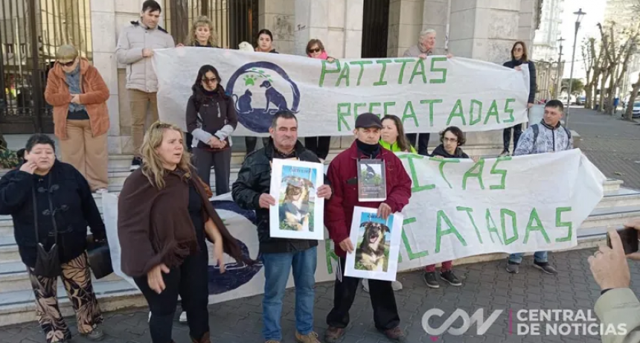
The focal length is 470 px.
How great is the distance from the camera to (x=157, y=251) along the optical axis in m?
3.08

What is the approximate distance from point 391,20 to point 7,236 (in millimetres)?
10249

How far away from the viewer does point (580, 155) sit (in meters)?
5.39

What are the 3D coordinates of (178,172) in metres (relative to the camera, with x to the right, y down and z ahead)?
(-0.99, 0.01, 3.25)

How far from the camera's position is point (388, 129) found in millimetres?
4508

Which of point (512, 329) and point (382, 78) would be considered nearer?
point (512, 329)

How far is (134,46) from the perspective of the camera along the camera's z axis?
240 inches

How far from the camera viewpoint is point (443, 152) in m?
5.15

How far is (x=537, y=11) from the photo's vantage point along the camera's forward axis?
65.3 ft

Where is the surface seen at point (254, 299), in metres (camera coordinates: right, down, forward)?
(-0.66, 1.28, 4.67)

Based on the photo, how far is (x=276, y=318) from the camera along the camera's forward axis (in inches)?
145

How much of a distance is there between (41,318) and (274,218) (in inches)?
80.7

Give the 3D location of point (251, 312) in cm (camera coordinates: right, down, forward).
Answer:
(-65, 134, 442)

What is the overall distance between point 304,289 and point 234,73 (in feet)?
11.8

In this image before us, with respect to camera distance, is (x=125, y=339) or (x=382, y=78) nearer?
(x=125, y=339)

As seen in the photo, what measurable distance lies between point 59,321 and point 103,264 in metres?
0.55

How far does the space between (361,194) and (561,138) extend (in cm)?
309

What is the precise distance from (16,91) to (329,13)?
676cm

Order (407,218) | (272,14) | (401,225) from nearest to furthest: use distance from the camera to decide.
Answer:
1. (401,225)
2. (407,218)
3. (272,14)

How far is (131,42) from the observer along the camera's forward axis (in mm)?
6094

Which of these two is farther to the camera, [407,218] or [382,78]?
[382,78]

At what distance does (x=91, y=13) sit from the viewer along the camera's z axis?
6672 mm

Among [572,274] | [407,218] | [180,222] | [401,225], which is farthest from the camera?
[572,274]
